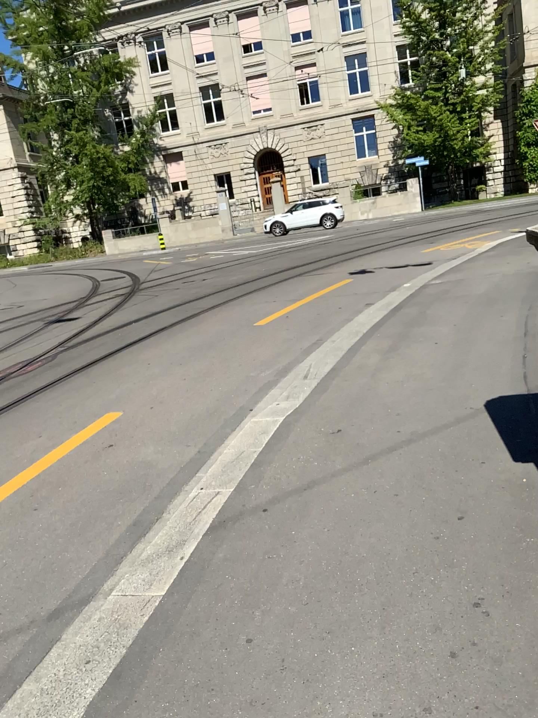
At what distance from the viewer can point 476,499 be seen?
8.31ft

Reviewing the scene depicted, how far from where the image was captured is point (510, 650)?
1.73 metres

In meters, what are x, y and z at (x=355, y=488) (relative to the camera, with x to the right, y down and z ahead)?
(0.41, 0.62, 2.82)

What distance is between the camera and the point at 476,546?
7.28 feet

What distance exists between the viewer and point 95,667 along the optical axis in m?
1.98

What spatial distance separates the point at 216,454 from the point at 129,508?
592 mm

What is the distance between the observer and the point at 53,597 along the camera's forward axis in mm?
2551

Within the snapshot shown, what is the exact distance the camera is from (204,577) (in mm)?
2352

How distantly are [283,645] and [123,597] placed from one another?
29.5 inches

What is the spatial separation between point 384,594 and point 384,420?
163 centimetres

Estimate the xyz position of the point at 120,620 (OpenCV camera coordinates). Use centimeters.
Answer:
(-55, 97, 221)

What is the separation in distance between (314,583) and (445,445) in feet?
4.06

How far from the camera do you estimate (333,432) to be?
139 inches

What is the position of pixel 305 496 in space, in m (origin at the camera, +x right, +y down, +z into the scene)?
(0.17, 0.66, 2.83)

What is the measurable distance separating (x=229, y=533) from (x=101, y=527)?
752 millimetres

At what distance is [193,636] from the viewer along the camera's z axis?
80.0 inches

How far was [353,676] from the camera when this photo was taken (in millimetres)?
1750
